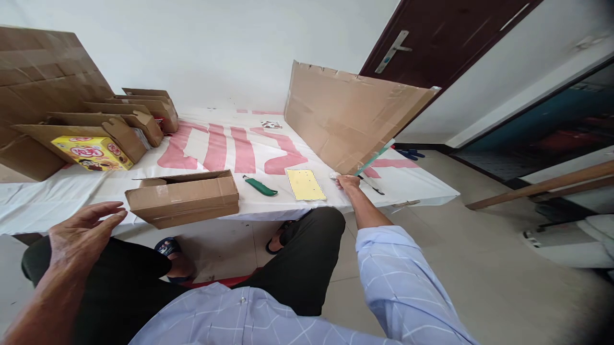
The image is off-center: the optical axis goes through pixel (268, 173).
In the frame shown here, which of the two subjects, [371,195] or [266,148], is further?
[266,148]

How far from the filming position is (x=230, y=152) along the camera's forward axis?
0.715 meters

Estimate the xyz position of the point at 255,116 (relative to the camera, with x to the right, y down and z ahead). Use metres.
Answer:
(-0.099, -0.567, 1.133)

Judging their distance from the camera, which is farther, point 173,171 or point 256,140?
point 256,140

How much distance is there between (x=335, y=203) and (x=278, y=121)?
0.831m

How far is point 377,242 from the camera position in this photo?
0.308m

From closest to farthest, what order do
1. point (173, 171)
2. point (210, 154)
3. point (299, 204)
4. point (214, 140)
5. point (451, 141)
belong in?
point (299, 204), point (173, 171), point (210, 154), point (214, 140), point (451, 141)

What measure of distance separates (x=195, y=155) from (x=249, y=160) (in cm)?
23.7

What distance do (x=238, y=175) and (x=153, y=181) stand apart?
281mm

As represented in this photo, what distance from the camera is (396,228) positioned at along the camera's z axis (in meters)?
0.321

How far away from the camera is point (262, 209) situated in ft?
1.573

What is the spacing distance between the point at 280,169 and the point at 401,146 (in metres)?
2.188

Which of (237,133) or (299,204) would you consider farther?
(237,133)

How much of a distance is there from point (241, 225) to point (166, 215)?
62.6 cm

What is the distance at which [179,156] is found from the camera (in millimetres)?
653

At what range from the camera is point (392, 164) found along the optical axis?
0.800 meters

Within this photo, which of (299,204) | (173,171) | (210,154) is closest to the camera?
(299,204)

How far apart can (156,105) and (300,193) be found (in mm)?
795

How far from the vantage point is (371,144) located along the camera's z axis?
0.501 meters

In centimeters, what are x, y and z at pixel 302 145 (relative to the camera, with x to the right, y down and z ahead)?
(18.3, -20.4, 83.1)

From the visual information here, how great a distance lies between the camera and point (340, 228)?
0.453 m

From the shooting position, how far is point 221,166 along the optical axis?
0.628 meters

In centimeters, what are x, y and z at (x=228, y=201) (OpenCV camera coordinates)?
(-10.0, 9.3, 37.6)
